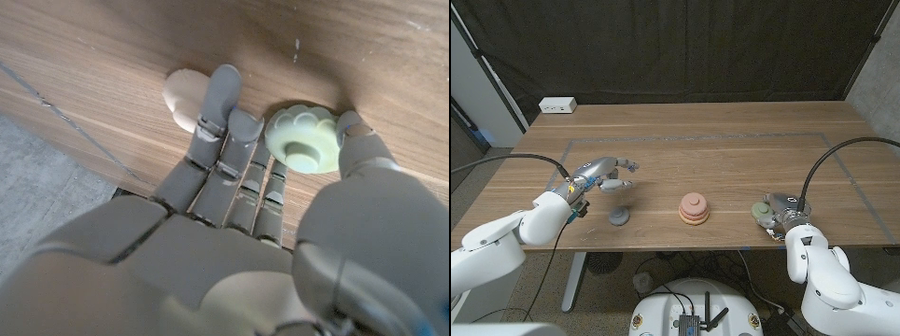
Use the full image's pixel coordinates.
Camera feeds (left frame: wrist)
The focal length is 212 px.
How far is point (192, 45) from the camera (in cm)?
12.9
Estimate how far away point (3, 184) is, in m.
0.459
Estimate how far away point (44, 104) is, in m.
0.289
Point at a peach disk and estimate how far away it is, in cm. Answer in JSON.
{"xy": [184, 92], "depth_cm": 14.4}
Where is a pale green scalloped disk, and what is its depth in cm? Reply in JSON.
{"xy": [301, 140], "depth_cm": 13.3}
